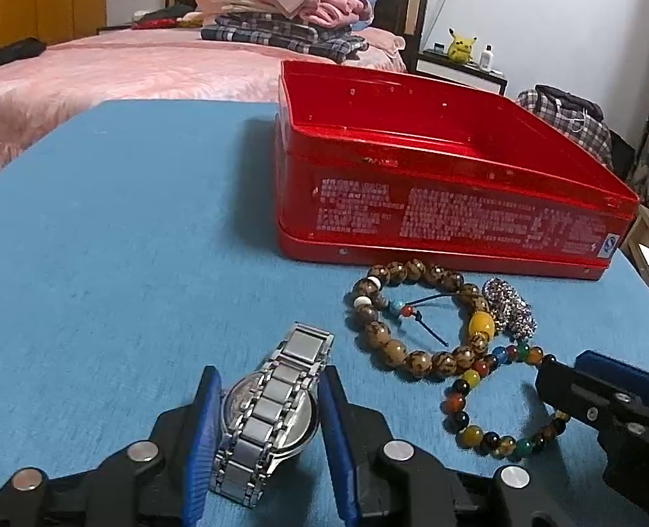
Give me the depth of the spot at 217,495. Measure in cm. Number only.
10.7
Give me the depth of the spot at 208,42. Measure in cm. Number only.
128.8
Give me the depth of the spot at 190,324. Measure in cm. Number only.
16.3
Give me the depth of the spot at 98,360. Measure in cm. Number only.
13.8
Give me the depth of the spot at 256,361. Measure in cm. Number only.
15.3
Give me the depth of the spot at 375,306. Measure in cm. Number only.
19.0
